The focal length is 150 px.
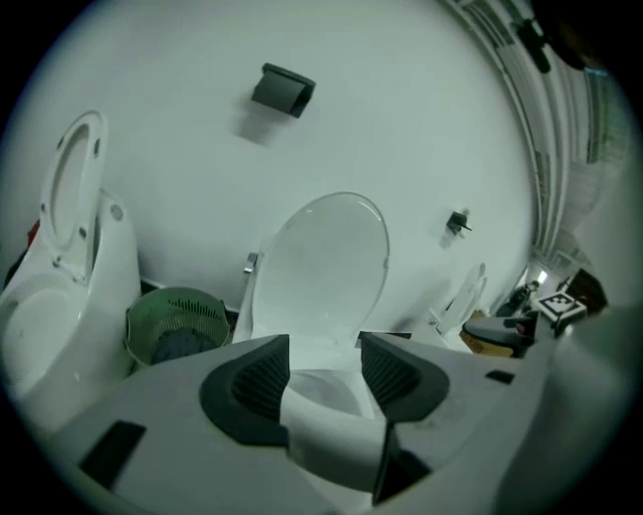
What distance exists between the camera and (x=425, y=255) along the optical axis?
837mm

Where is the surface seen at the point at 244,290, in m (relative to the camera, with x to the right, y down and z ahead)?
(-0.385, 0.159, 0.681)

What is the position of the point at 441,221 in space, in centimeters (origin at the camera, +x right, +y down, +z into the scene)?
(69.5, -21.1, 74.7)

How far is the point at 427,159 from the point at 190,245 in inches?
45.42

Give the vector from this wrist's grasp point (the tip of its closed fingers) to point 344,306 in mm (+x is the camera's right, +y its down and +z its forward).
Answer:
(51, 86, 308)

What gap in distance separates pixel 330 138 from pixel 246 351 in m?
0.639

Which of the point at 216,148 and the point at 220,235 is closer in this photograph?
the point at 216,148

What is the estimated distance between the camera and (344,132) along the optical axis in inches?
18.47

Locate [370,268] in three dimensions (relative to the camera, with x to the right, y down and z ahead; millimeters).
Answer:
(130, 29, 410)

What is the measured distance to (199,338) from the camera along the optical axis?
1.611 feet

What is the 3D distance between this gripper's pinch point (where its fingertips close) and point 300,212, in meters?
0.266

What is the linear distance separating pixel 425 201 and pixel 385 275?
0.537 m

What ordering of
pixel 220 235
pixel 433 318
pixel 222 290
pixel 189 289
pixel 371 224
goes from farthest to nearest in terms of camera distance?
pixel 433 318 → pixel 222 290 → pixel 220 235 → pixel 189 289 → pixel 371 224

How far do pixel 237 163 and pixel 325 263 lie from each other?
477 millimetres

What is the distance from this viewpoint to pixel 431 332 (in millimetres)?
795

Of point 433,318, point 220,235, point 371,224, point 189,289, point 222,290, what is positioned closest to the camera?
point 371,224

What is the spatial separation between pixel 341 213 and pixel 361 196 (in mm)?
69

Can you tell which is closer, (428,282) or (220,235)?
(220,235)

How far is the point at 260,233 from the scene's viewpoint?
1.920 feet

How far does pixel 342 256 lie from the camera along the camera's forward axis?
1.236 feet

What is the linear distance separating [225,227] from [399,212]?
776mm

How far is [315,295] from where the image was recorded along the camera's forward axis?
383 mm

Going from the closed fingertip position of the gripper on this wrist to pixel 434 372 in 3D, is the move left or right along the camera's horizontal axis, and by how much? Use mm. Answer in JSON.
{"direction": "right", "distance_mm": 37}

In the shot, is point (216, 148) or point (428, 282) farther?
point (428, 282)

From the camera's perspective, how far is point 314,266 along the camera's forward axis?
0.362 metres

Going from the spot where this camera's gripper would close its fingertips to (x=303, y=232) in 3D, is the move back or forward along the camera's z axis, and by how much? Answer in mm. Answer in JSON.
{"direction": "forward", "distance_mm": 224}

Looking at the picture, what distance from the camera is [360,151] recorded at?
513 millimetres
